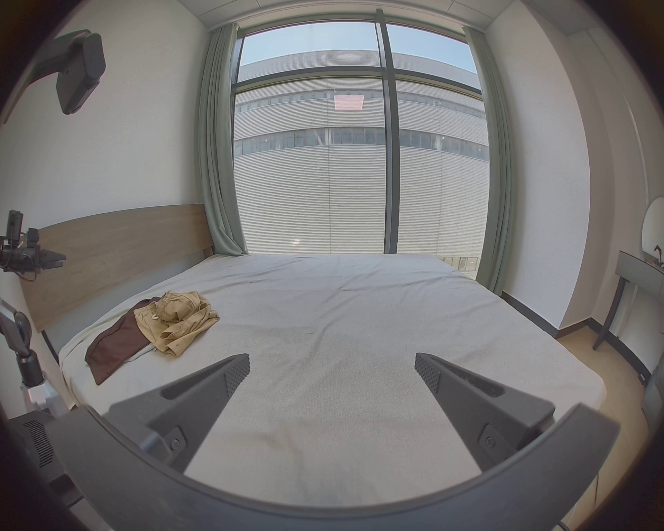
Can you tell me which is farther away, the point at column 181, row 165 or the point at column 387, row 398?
point at column 181, row 165
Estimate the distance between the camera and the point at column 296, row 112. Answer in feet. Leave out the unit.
4.1
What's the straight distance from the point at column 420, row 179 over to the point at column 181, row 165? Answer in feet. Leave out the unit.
6.5
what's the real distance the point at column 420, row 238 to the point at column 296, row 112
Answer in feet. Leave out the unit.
5.1
